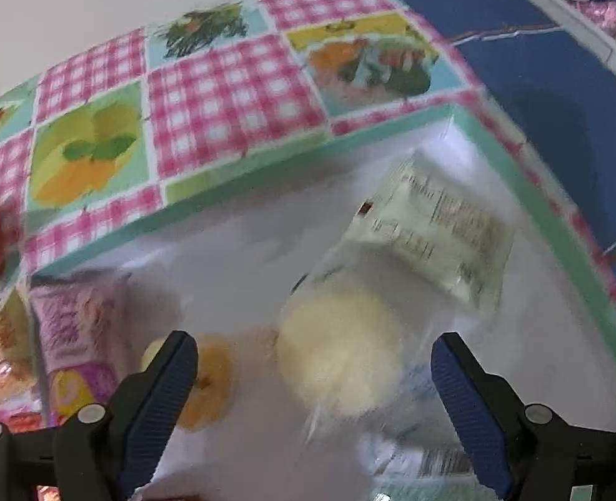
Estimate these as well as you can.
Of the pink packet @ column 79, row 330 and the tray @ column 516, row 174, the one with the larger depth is the tray.
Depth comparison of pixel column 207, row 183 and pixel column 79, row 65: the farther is pixel column 79, row 65.
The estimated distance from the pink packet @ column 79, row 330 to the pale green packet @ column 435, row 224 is 18.4 centimetres.
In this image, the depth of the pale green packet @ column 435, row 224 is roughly 18.5 centimetres.
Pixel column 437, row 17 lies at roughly 30.5 centimetres from the camera.
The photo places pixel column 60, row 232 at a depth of 23.3 centimetres.
